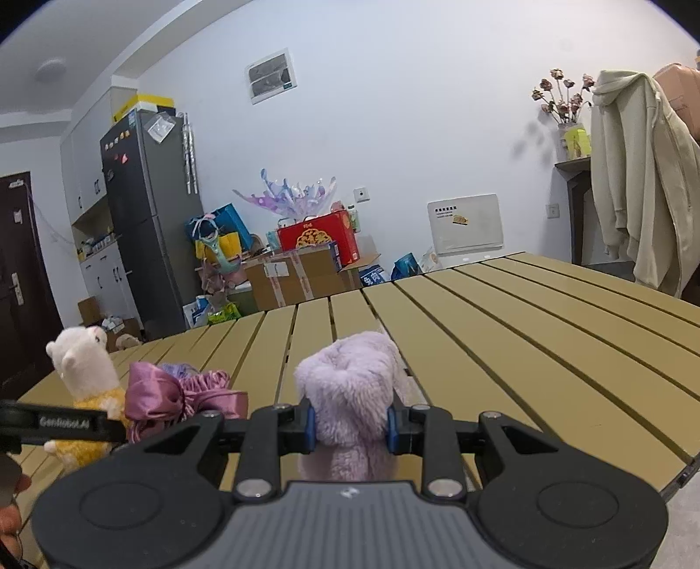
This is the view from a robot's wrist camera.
### Give a pixel on the alpaca, and its distance along the optical axis in metres. Format: JSON
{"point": [83, 381], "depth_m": 0.21}

